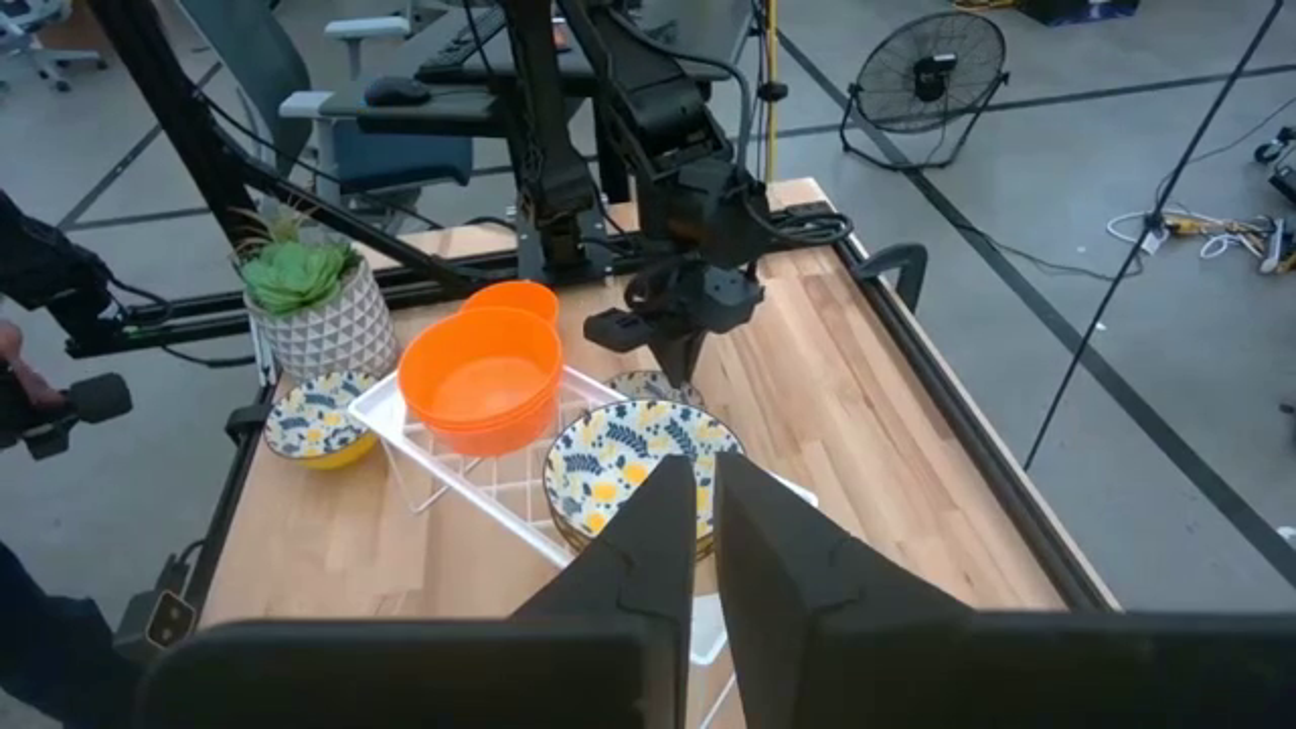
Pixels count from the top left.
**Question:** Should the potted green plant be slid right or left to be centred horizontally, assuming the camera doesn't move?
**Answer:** right

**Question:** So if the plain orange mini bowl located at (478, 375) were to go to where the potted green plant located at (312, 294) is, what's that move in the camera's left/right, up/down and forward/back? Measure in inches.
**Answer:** 8.2 in to the left, then 3.2 in up, then 5.9 in forward

